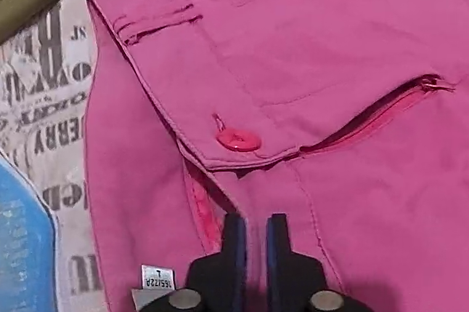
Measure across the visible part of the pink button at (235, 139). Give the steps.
Physical span ≈ 1.8 cm
Edges: (215, 136), (260, 144)
Span in the image = √((260 − 215)² + (144 − 136)²) = 46 px
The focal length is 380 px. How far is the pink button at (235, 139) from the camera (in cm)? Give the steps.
Depth = focal length × physical span / span in the image = 380 × 1.8 / 46 = 14.9 cm
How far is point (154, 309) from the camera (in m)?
0.07
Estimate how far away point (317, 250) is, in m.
0.12
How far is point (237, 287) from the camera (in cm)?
8.3
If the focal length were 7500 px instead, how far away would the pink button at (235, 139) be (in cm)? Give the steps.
Depth = focal length × physical span / span in the image = 7500 × 1.8 / 46 = 293.5 cm
